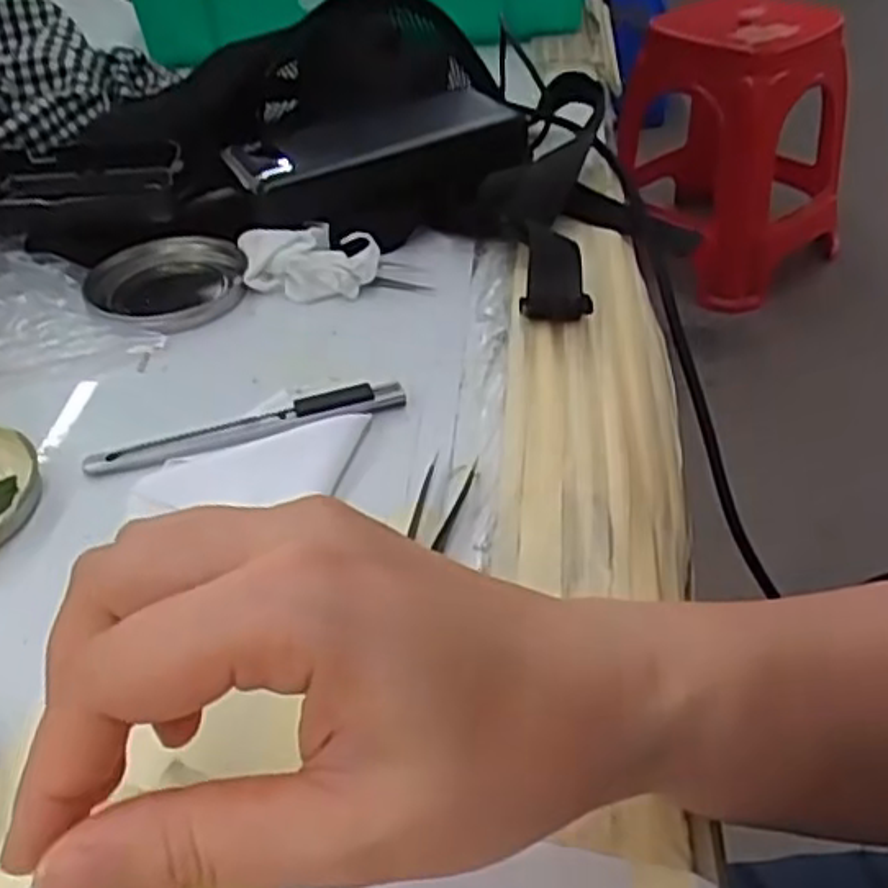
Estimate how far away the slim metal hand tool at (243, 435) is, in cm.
37.7
